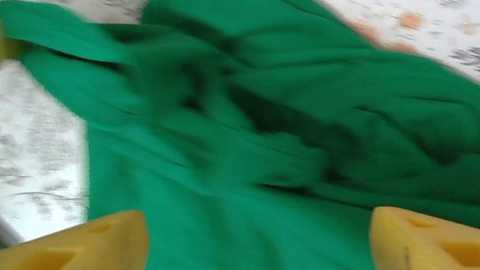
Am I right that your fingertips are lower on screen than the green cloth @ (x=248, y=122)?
yes
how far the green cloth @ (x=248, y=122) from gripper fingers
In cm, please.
14.8
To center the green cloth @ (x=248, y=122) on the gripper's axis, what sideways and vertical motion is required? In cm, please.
left 0.5; down 4.6
